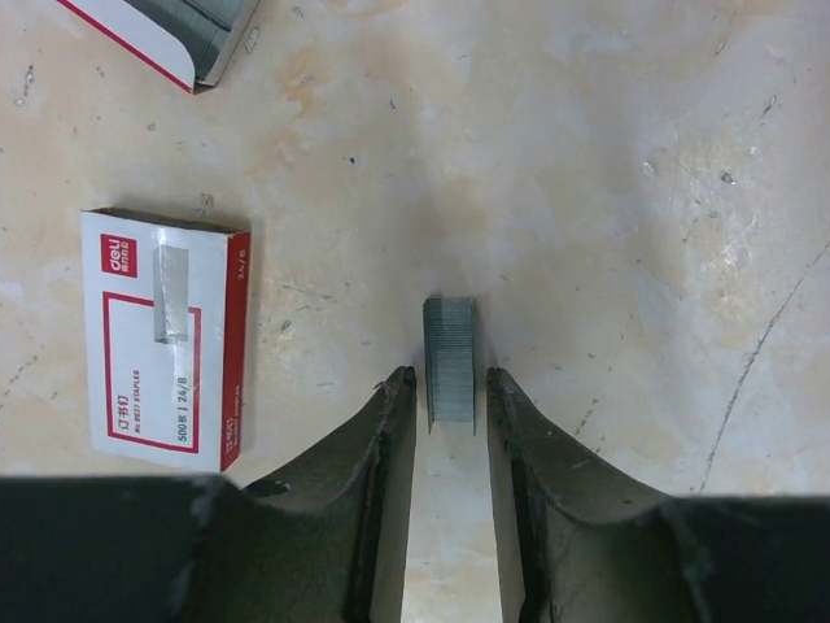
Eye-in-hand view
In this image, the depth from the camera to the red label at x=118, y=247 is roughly 14.0 centimetres.
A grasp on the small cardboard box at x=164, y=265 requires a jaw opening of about 4.2 centimetres.
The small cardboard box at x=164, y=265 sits 14.0 centimetres from the camera.
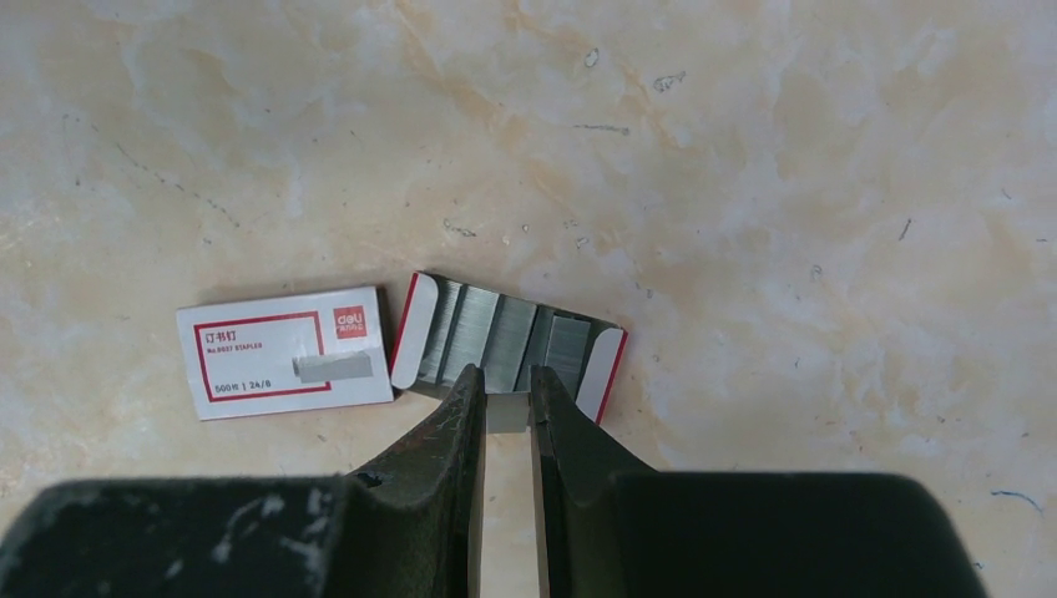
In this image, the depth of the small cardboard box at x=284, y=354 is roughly 17.5 centimetres.
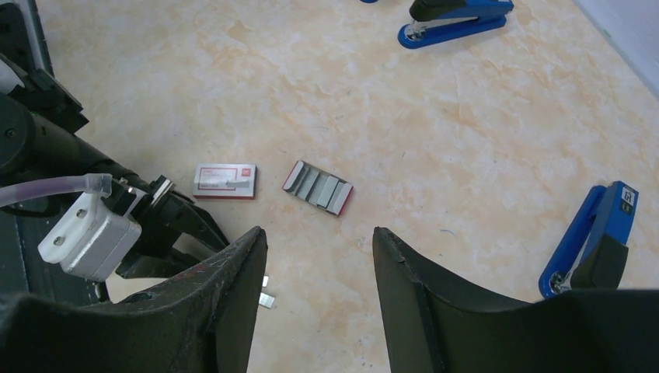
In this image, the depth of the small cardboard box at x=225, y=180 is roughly 37.8 centimetres.
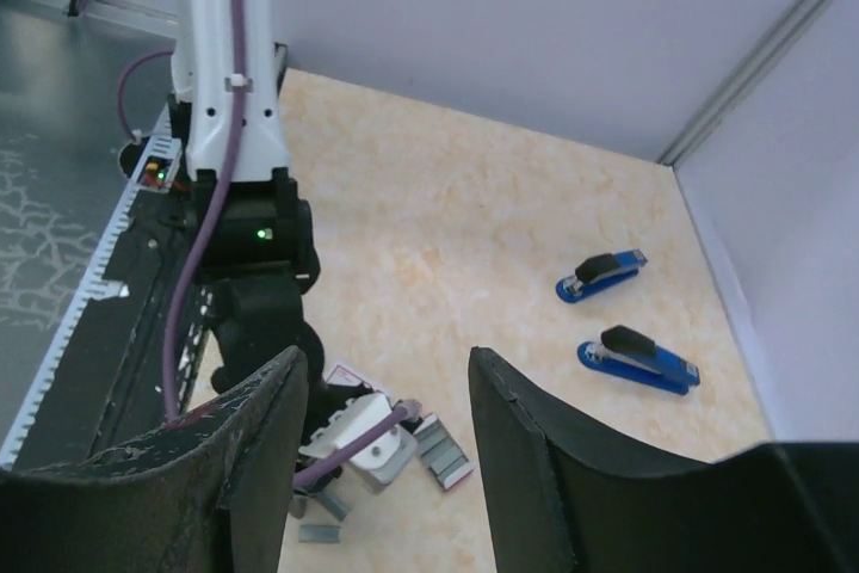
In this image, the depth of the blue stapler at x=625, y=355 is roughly 61.1 centimetres.
